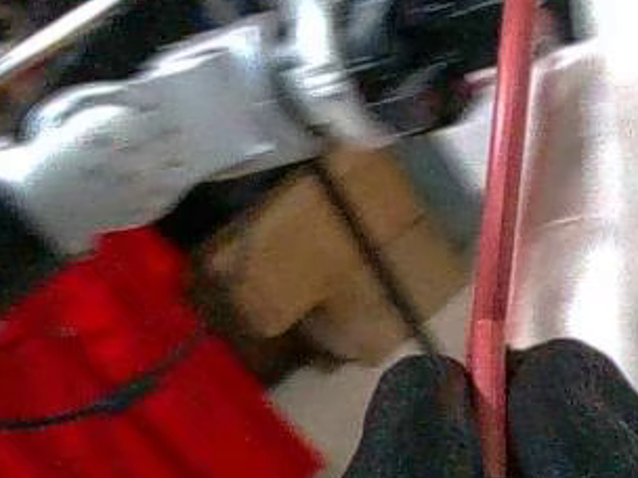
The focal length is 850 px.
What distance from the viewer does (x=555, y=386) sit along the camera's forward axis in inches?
3.19

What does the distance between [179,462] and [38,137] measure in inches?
32.51

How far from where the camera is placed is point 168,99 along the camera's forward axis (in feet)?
1.09

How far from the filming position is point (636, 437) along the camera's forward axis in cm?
7.5

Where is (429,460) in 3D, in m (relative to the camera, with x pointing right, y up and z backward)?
(0.009, -0.019, -0.069)

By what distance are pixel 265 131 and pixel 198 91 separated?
0.095 feet

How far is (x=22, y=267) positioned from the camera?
34.1 centimetres

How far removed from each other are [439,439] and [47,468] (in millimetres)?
987

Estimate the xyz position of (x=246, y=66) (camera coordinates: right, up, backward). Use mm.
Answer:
(-26, 64, -328)

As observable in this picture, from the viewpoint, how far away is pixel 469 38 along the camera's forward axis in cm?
28.7

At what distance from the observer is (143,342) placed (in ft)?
3.44

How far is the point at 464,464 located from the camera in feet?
0.23

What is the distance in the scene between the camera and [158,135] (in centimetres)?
33.8

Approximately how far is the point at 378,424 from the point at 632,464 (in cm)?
2.3

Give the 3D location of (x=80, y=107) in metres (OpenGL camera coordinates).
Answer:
(-0.088, 0.048, -0.334)

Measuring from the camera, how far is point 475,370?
0.284 feet

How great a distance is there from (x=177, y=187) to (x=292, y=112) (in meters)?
0.06
